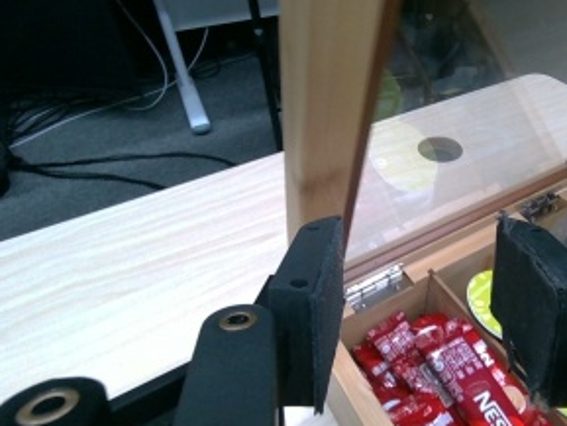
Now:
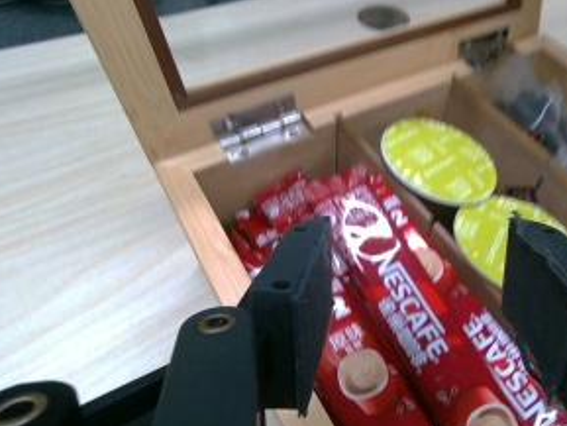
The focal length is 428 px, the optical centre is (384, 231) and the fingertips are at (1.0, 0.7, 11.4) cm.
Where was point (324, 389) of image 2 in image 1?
out of view
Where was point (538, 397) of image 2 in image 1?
out of view
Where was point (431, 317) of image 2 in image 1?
out of view
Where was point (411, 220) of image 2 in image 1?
[496, 361]
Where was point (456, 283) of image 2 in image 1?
[536, 415]
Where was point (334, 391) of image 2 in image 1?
out of view
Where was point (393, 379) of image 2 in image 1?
out of view
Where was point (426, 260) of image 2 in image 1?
[512, 395]
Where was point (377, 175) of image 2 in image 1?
[466, 322]
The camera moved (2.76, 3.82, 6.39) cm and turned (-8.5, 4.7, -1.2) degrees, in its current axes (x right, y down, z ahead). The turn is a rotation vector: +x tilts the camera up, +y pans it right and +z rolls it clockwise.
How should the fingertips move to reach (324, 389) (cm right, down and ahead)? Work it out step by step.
In image 1: out of view, so can't triangulate
Estimated depth ≈ 12.6 cm
Right of the camera = (x − centre x) × depth / focal length = (324 − 384) × 12.6 / 428 = -1.8 cm
Down from the camera = (y − centre y) × depth / focal length = (389 − 231) × 12.6 / 428 = 4.7 cm
From the fingertips = (right, down, depth) − fingertips = (-1.8, 4.7, 12.6) − (1.0, 0.7, 11.4) = (-2.8, 4.0, 1.2) cm
Between the fingers? no
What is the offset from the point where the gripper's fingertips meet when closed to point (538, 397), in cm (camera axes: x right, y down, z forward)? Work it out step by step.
In image 1: out of view, so can't triangulate
Estimated depth ≈ 13.0 cm
Right of the camera = (x − centre x) × depth / focal length = (538 − 384) × 13.0 / 428 = 4.7 cm
Down from the camera = (y − centre y) × depth / focal length = (397 − 231) × 13.0 / 428 = 5.0 cm
From the fingertips = (right, down, depth) − fingertips = (4.7, 5.0, 13.0) − (1.0, 0.7, 11.4) = (3.7, 4.3, 1.6) cm
Between the fingers? no
